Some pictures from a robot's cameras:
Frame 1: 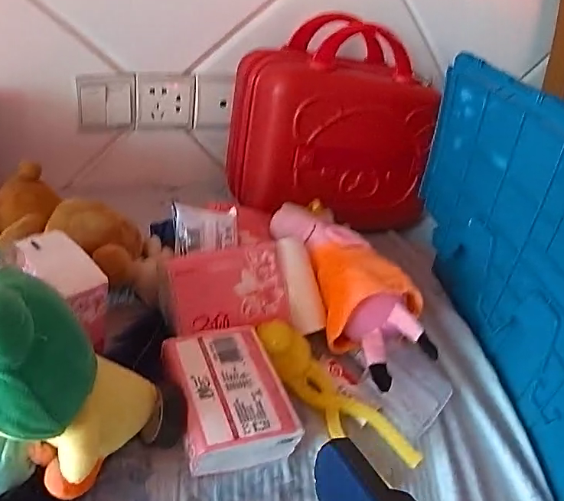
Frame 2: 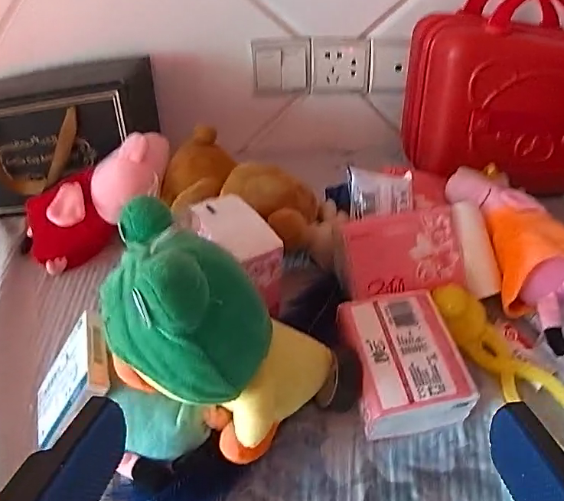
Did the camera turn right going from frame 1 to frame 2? no
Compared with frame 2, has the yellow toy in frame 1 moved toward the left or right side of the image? left
